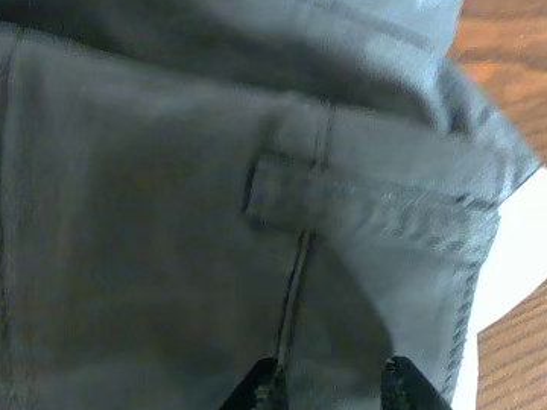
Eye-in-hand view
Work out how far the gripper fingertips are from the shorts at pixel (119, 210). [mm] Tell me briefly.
That's about 56 millimeters.
